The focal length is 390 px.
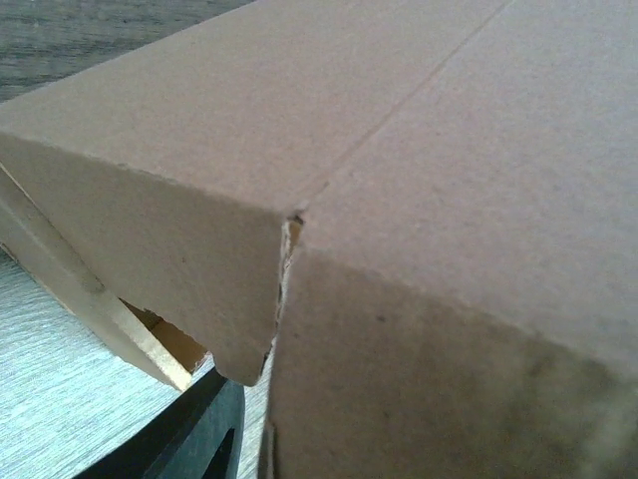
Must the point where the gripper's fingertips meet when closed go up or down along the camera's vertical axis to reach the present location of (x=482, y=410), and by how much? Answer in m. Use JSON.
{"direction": "up", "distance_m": 0.017}

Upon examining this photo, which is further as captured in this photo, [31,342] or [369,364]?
[31,342]

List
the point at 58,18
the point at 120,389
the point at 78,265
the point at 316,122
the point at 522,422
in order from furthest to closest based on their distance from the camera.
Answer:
the point at 120,389
the point at 58,18
the point at 78,265
the point at 316,122
the point at 522,422

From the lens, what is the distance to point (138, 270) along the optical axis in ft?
0.25

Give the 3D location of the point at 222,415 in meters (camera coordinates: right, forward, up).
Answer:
(-0.019, 0.075, -0.033)

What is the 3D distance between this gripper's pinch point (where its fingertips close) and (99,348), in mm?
107

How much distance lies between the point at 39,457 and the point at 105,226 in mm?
122

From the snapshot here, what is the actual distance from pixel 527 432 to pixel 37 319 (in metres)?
0.16

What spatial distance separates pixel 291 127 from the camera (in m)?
0.06

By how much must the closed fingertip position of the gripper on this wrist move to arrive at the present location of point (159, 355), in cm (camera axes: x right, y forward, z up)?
(-5.0, 2.2, 0.1)

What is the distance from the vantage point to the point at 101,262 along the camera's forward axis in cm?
8.4

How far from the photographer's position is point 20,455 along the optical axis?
13.5cm

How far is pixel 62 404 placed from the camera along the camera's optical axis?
0.473 feet

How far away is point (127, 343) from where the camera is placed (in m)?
0.12

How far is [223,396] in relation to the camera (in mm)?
76

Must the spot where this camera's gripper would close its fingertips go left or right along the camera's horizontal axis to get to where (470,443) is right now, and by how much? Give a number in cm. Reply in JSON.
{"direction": "right", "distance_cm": 1.6}

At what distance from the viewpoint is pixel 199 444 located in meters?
0.06

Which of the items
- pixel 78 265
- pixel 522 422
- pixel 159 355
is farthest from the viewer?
pixel 159 355

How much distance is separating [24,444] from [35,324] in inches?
1.65

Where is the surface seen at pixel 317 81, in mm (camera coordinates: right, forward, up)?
(-1, 72, 30)

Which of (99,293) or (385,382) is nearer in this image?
(385,382)

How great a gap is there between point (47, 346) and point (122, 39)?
122 mm

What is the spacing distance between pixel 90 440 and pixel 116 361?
3.1 centimetres

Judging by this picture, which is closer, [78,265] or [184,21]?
[78,265]

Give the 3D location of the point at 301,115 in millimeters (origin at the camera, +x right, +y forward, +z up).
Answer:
(-4, 64, 21)

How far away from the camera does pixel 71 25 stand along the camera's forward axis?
0.14 meters

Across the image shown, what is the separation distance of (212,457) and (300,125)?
6.4 cm
